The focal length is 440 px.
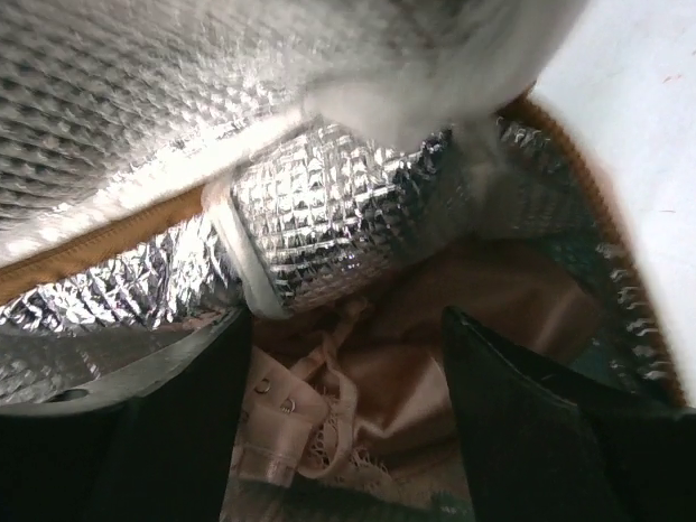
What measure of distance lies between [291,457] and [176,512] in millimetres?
67

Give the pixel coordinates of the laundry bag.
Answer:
(344, 186)

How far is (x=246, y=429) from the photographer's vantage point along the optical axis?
148mm

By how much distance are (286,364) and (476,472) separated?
2.92 inches

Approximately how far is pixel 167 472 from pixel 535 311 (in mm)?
134

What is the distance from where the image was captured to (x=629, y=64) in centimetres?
21.1

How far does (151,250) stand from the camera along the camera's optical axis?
0.471 feet

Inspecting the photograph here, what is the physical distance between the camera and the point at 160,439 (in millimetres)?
77

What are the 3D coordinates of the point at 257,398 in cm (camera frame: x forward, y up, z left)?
(15.0, -4.7, 3.1)

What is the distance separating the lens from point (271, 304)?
0.138 m

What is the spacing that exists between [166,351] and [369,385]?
0.078 m

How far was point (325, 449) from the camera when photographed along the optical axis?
0.150 m

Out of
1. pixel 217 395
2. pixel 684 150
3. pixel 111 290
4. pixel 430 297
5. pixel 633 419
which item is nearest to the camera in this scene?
pixel 633 419

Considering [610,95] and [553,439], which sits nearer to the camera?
[553,439]

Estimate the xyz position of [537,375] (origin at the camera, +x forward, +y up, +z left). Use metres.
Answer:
(0.086, -0.023, -0.037)

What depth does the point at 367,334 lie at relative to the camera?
0.546ft

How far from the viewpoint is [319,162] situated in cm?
13.3

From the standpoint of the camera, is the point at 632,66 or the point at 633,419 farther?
the point at 632,66
